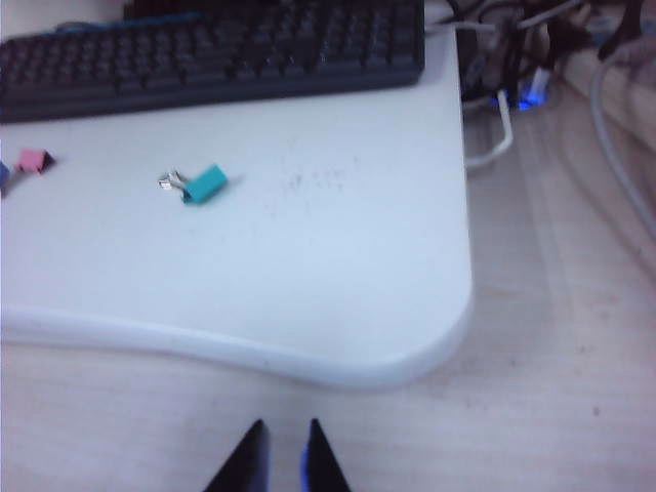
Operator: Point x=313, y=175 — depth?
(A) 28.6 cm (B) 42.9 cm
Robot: (A)
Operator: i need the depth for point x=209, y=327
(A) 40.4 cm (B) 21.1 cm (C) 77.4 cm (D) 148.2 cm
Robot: (B)
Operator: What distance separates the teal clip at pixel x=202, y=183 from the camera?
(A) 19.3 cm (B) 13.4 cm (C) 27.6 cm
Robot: (C)
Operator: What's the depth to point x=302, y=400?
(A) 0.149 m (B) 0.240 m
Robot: (B)
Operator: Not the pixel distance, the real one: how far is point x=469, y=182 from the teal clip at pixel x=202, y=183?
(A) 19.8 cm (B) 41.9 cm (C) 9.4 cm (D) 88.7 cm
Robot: (A)
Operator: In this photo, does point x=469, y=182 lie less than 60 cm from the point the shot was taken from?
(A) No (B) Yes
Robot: (B)
